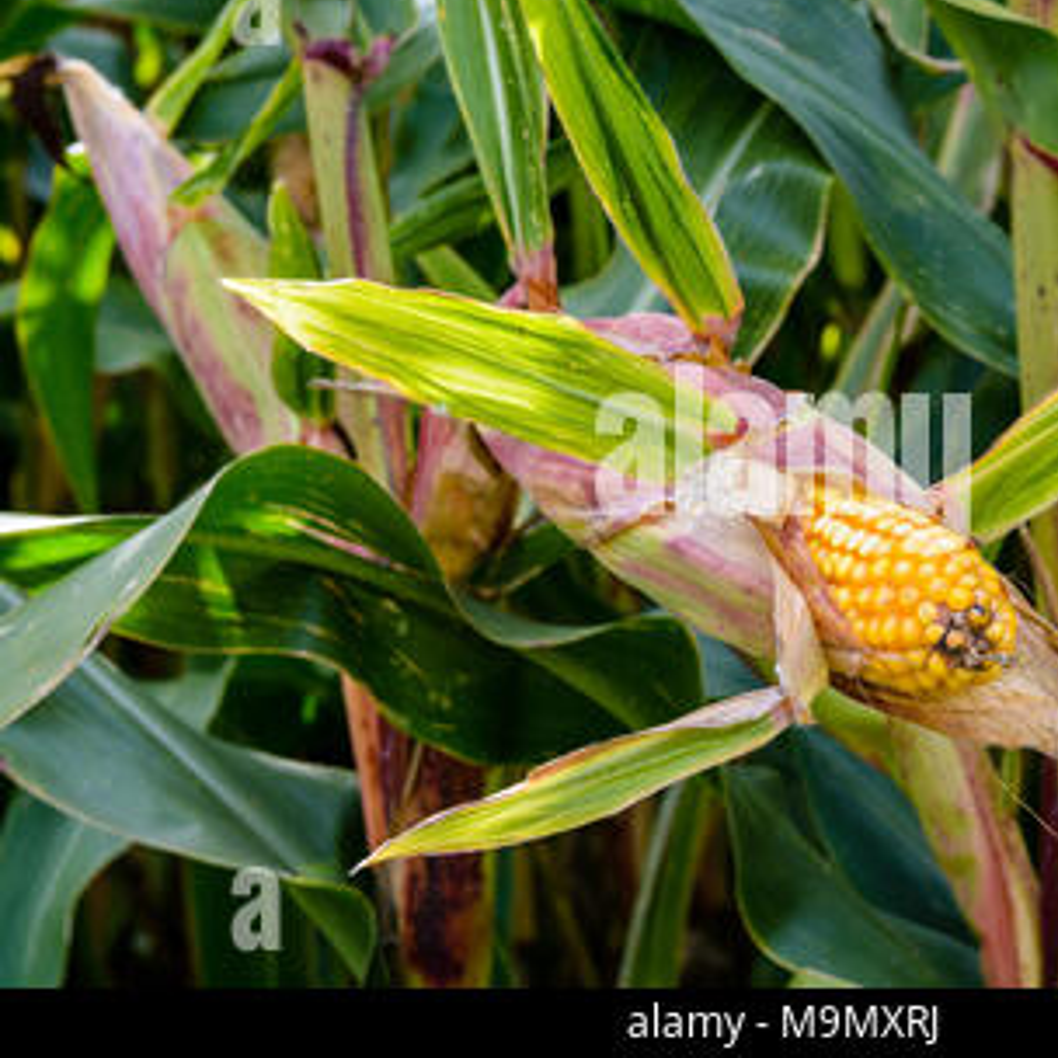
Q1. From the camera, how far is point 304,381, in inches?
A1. Looks like 32 in.

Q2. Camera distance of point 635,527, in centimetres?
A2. Depth: 68 cm.

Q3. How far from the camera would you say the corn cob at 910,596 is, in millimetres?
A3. Roughly 597 mm from the viewpoint.

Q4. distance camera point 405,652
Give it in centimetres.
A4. Approximately 82 cm.

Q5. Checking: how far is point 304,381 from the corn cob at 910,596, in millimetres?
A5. Around 287 mm.

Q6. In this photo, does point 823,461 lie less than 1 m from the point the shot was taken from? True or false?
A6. true

